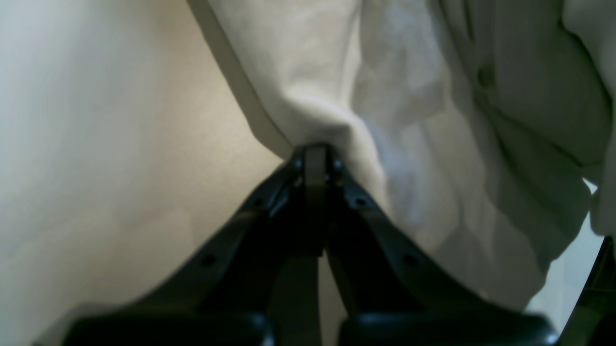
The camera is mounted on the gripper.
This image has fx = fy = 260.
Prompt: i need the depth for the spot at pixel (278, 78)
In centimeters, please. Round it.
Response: Its depth is about 11 cm.

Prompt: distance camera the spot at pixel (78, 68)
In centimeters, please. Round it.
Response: The depth is 10 cm.

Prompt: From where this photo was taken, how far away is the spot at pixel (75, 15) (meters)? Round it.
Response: The camera is 0.10 m from the spot at pixel (75, 15).

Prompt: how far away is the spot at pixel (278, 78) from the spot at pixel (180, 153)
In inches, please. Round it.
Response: Roughly 2 in in a straight line.

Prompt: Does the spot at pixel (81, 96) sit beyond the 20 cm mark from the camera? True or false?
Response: False

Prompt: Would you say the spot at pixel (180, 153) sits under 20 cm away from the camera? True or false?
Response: True

